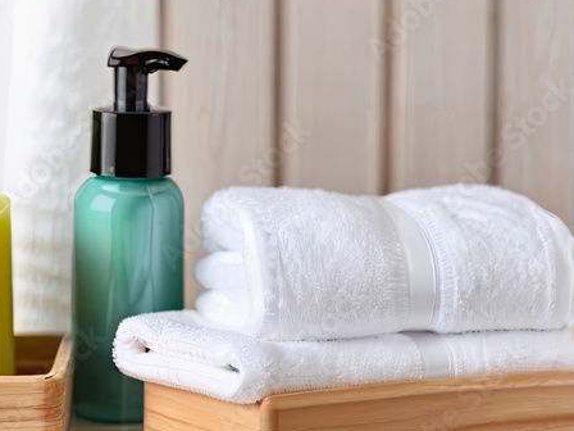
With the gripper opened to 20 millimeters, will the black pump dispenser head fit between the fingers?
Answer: no
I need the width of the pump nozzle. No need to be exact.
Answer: 35 millimeters
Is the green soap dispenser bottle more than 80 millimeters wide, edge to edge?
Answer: no
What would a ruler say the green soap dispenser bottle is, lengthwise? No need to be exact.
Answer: 177 millimeters
